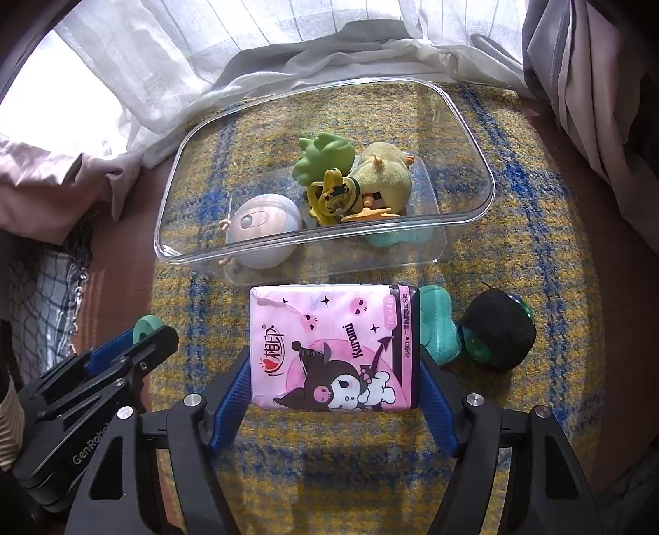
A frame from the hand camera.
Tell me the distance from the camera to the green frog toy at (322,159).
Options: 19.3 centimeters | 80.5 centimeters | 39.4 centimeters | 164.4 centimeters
19.3 centimeters

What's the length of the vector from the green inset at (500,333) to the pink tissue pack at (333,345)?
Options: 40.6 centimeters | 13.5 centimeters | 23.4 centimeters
13.5 centimeters

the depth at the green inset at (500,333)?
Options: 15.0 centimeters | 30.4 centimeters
15.0 centimeters

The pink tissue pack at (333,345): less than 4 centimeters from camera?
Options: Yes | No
No

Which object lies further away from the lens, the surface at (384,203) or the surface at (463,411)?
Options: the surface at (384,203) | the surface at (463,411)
the surface at (384,203)

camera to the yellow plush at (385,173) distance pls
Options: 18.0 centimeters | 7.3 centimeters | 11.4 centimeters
18.0 centimeters

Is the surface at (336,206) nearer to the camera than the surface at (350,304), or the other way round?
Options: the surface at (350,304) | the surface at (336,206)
the surface at (350,304)

